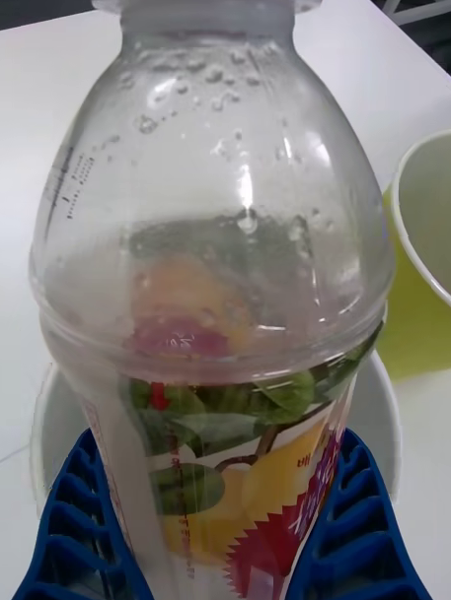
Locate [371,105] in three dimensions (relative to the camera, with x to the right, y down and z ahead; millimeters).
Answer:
(246, -328, 650)

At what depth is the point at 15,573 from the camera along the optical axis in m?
0.348

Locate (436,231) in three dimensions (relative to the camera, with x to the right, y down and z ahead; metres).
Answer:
(0.239, -0.078, 0.437)

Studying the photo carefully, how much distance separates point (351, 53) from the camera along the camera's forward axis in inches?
27.40

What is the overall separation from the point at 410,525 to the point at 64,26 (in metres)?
0.849

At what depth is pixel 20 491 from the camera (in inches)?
14.64

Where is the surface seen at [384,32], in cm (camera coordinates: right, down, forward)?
(30.3, -51.2, 73.5)

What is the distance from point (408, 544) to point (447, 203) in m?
0.363

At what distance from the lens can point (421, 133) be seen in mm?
642

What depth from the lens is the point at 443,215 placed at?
419mm

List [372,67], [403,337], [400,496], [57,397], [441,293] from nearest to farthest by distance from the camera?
[57,397] < [441,293] < [403,337] < [400,496] < [372,67]

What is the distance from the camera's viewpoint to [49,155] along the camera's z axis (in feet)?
1.700

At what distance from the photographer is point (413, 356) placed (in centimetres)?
35.0

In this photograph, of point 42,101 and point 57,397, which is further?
point 42,101

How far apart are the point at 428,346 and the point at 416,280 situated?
0.077m

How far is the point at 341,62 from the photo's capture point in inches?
26.93

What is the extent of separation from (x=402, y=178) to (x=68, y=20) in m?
0.616

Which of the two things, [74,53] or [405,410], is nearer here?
[405,410]

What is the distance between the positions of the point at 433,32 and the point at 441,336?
2.584 meters

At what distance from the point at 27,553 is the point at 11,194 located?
40.0 cm

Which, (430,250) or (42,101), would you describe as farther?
(42,101)

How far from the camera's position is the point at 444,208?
0.411m

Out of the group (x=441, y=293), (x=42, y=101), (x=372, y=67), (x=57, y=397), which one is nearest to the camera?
(x=57, y=397)
